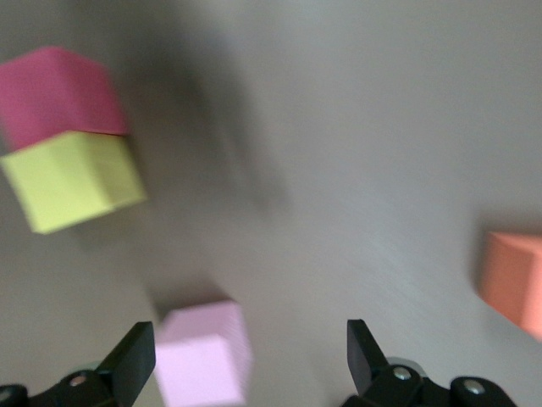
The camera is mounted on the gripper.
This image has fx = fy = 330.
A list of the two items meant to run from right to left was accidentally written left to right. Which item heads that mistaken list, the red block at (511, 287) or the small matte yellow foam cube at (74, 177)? the small matte yellow foam cube
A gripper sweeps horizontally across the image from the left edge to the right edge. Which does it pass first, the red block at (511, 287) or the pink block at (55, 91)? the pink block
